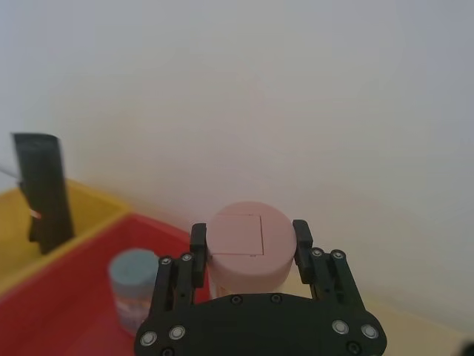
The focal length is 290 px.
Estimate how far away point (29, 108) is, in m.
0.495
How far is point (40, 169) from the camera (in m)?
0.335
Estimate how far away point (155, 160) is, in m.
0.401
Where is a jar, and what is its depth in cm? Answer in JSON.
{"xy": [248, 253], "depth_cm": 15.3}
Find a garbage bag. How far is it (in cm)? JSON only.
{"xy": [44, 189], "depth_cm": 34.8}
